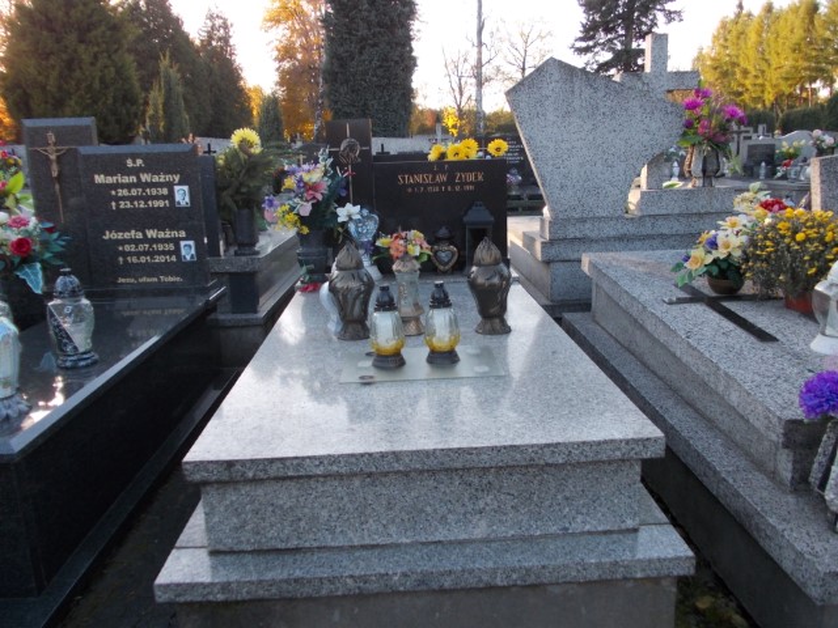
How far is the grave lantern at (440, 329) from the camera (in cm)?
181.9
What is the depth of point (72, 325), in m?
1.933
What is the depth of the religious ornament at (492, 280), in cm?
206.8
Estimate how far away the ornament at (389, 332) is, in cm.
192.8
